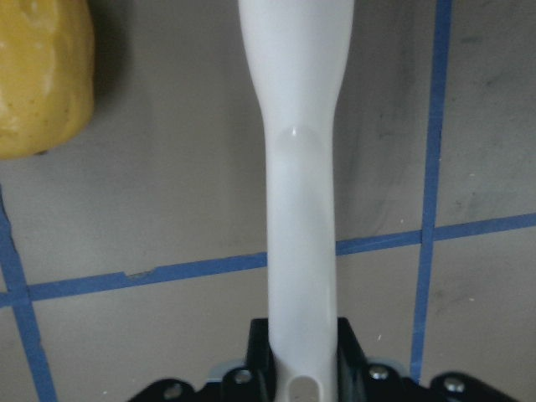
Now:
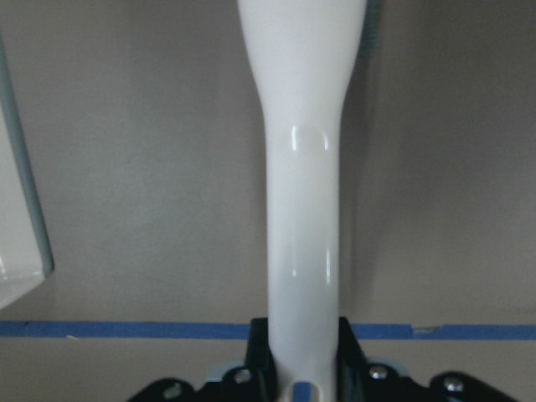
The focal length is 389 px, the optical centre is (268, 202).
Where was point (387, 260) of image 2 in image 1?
[80, 213]
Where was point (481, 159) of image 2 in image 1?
[137, 107]
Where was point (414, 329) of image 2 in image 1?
[133, 277]
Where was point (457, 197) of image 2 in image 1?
[127, 144]
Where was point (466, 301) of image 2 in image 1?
[173, 243]
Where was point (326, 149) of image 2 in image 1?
moved
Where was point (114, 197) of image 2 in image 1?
out of view
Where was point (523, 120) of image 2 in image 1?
[162, 68]
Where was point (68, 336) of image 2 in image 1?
out of view
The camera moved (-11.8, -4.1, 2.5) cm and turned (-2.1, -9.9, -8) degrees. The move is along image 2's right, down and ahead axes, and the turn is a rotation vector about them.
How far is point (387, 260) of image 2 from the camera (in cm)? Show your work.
Same point in image 1: (80, 213)
Lens distortion: small
With the camera's turn undone = (80, 213) rotated by (2.1, 9.9, 8) degrees = (158, 178)
Disparity in x = 158 - 387 = -229 px
Pixels from centre = 158 - 268 = -110 px
Depth = (focal length × move right - pixels from centre × move ahead) / disparity = (389 × (-11.8) - (-110) × 2.5) / (-229) = (-4590.2 - (-275)) / (-229) = -4315.2 / (-229) = 18.8 cm
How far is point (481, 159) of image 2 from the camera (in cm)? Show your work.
Same point in image 1: (137, 107)
Lens distortion: small
With the camera's turn undone = (137, 107) rotated by (2.1, 9.9, 8) degrees = (222, 83)
Disparity in x = 222 - 481 = -259 px
Pixels from centre = 222 - 268 = -46 px
Depth = (focal length × move right - pixels from centre × move ahead) / disparity = (389 × (-11.8) - (-46) × 2.5) / (-259) = (-4590.2 - (-115)) / (-259) = -4475.2 / (-259) = 17.3 cm
